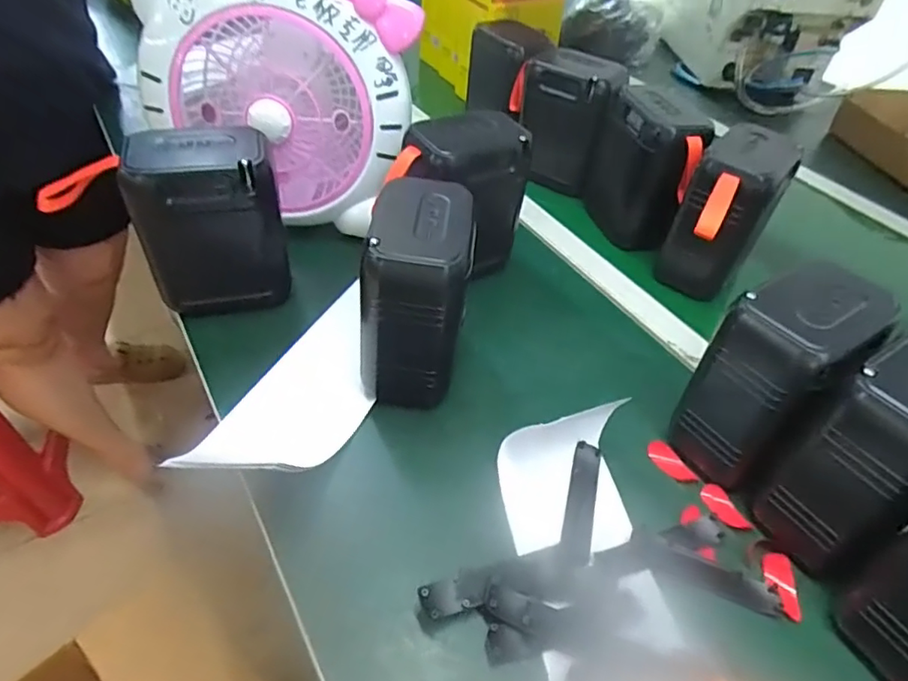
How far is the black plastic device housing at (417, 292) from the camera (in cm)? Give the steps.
Endpoints: (429, 179), (396, 406)
Actual size ~ 18.4 cm
Size in the image = sqrt((429 - 396)**2 + (406 - 179)**2) = 229 px
Focal length ~ 570 px
Depth = focal length * actual size / size in the image = 570 * 18.4 / 229 = 45.8 cm
